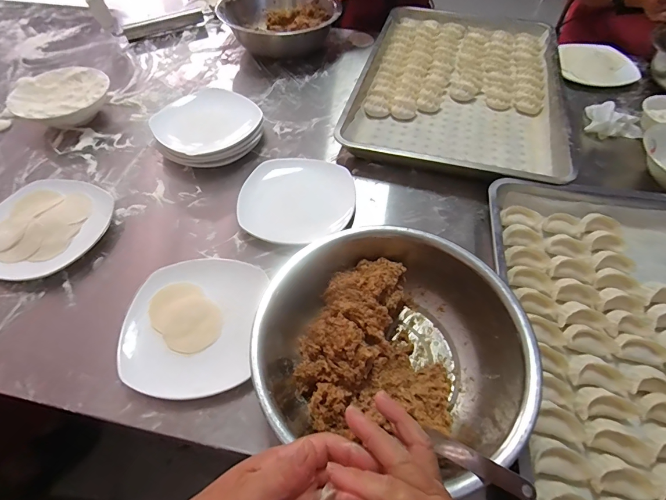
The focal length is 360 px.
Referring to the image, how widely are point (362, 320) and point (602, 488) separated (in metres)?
0.27

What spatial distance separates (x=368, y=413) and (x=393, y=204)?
13.06 inches

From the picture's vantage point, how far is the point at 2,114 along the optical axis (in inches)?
28.18

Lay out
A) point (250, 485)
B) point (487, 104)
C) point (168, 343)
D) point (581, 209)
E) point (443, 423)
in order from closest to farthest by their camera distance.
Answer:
point (250, 485) → point (443, 423) → point (168, 343) → point (581, 209) → point (487, 104)

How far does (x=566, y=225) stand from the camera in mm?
532

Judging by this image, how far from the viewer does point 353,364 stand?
365 mm

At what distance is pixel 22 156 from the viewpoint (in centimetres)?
64.5

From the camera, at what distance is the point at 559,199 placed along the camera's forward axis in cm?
53.7

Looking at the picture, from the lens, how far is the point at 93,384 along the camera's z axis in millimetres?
418

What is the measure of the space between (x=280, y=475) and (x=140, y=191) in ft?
1.74

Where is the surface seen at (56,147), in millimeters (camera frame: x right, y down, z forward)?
(-505, -186, 662)

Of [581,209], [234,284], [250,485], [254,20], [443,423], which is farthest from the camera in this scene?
[254,20]

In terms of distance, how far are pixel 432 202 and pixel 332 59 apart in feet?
1.60

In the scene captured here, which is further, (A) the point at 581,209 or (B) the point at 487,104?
(B) the point at 487,104

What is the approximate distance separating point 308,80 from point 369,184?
34.4 centimetres

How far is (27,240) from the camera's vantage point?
1.686 feet

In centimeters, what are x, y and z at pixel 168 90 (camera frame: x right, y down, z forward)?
(-34.8, -33.6, 76.6)

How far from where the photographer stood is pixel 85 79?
0.71 m

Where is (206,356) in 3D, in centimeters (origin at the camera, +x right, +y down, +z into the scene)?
(-15.1, 12.7, 43.2)

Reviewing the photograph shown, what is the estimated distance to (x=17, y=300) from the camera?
0.48m

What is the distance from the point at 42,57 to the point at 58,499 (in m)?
1.02

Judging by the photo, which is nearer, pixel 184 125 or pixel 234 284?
pixel 234 284

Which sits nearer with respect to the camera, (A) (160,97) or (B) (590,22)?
(A) (160,97)
